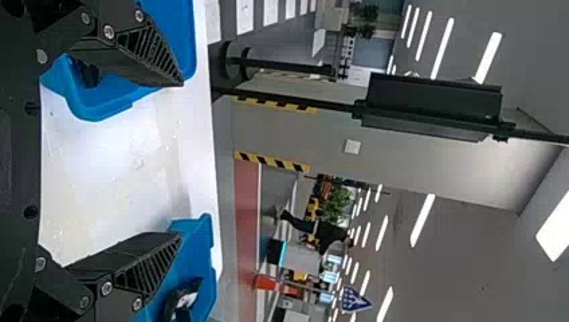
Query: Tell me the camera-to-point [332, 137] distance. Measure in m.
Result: 2.63 metres from the camera.
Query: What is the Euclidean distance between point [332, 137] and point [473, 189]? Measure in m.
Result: 1.31 metres
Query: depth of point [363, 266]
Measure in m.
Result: 9.78 metres, roughly.
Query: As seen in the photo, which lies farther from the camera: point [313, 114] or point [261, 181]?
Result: Point [261, 181] lies farther out.
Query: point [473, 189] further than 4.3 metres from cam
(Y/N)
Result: N
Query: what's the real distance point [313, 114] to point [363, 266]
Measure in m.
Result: My estimate is 8.58 metres.
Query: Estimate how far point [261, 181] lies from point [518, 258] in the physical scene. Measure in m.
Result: My estimate is 3.00 metres.
